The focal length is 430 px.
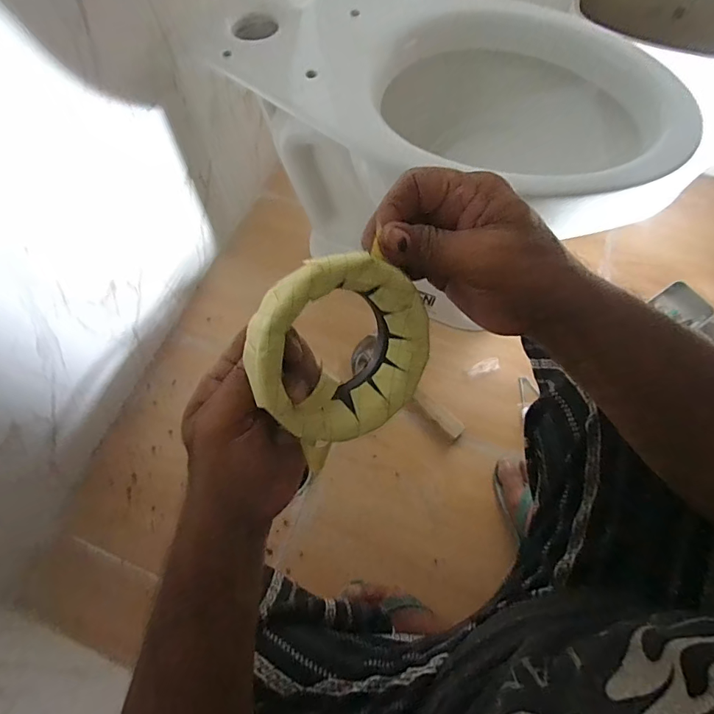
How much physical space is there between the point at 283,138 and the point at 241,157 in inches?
8.97

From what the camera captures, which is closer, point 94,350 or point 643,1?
point 94,350

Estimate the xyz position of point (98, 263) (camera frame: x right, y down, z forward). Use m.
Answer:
(-0.395, -0.143, 0.661)

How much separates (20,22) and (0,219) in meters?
0.209

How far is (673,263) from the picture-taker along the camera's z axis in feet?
2.926

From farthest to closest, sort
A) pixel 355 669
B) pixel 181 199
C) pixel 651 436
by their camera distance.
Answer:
1. pixel 181 199
2. pixel 355 669
3. pixel 651 436

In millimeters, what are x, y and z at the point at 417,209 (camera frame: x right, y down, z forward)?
(37, -90, 265)

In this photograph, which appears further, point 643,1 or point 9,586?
point 643,1

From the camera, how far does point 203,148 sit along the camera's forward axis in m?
0.796

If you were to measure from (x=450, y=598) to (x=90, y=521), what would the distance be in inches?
24.23

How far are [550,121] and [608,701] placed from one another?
66.5cm

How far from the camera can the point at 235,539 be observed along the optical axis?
283mm

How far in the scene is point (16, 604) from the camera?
0.673 metres

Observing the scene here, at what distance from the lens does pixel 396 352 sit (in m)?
0.292

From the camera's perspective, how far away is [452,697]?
1.074 ft

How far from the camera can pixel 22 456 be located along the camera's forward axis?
0.641 metres

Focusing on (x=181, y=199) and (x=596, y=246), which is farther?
(x=596, y=246)

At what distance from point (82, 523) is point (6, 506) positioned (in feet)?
0.438

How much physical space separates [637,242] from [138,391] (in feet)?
3.438

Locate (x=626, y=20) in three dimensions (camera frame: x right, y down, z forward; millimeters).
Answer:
(518, -647, 834)

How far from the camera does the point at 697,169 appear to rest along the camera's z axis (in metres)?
1.029

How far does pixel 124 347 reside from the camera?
0.777 meters

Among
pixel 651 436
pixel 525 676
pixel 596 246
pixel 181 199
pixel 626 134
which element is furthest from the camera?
pixel 596 246
